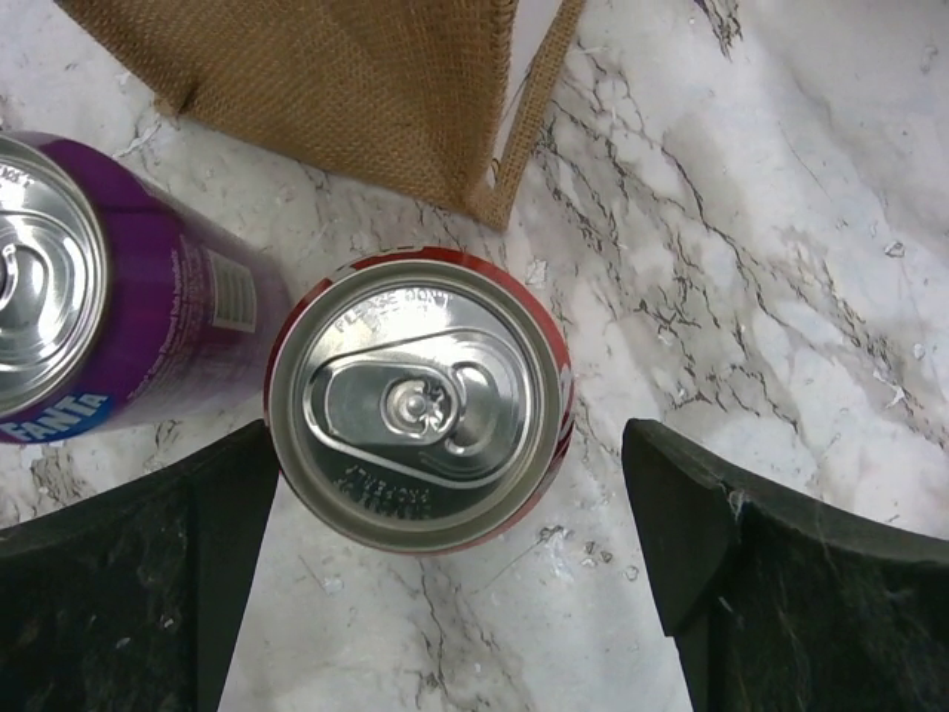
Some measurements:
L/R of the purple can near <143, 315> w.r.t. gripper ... left
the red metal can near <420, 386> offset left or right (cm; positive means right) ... -0.4
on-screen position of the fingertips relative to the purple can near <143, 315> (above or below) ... below
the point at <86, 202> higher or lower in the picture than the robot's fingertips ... higher
